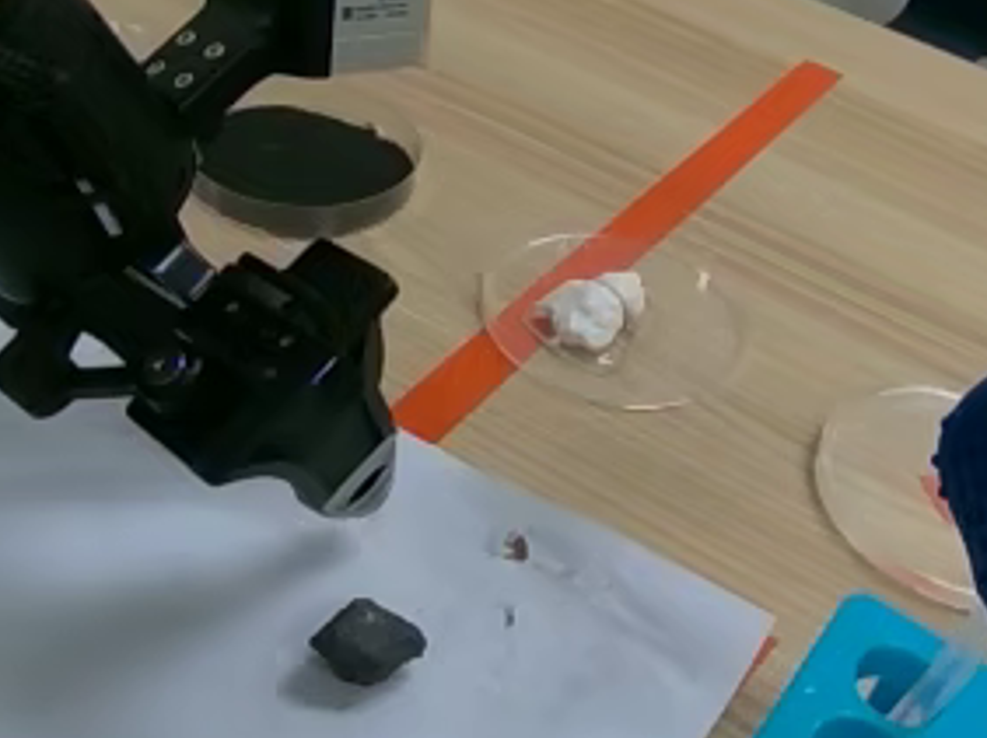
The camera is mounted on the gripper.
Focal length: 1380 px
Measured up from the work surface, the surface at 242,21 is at 13.3 cm.
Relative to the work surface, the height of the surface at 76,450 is 0.0 cm.
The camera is 29.0 cm above the work surface.
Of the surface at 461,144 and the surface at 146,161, the surface at 461,144 is lower.
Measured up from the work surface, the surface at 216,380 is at 7.4 cm.
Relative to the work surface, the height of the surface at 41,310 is 8.7 cm.
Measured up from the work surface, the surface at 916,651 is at 7.5 cm.
